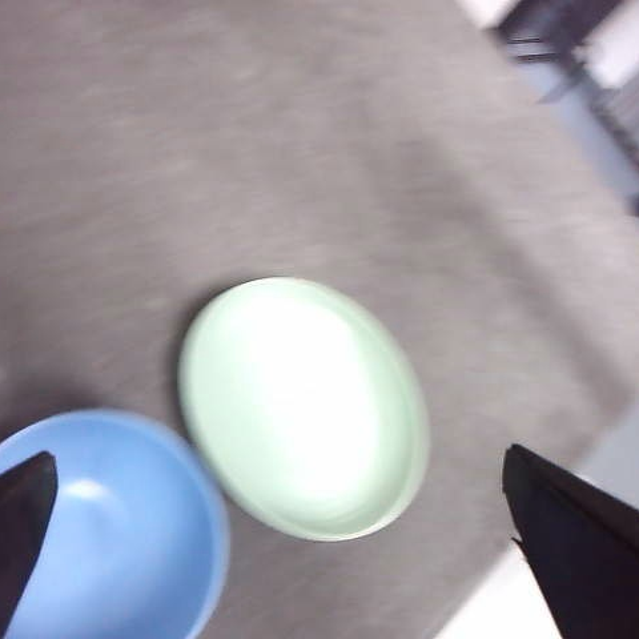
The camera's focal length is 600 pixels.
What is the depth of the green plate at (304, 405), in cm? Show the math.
Real span ≈ 20.1 cm
Edges: (231, 289), (380, 527)
Span in the image = √((380 - 231)² + (527 - 289)²) = 281 px
Depth = focal length × real span / span in the image = 600 × 20.1 / 281 = 42.9 cm
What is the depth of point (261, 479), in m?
0.413
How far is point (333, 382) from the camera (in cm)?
48.5
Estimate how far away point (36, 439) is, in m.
0.322
